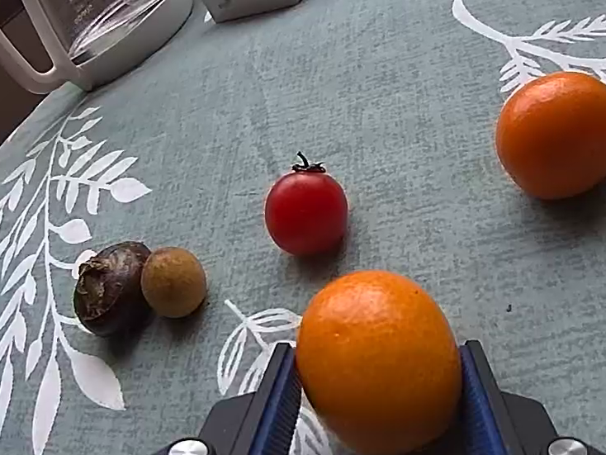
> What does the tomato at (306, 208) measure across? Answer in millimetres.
About 30 millimetres
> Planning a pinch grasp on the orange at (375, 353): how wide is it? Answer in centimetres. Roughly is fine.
About 3 centimetres
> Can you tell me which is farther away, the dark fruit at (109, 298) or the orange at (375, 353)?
The dark fruit
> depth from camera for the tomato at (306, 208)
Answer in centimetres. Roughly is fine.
About 17 centimetres
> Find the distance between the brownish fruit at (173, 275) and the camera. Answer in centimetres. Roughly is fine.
About 17 centimetres
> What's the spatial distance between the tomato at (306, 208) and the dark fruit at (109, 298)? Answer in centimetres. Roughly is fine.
About 9 centimetres
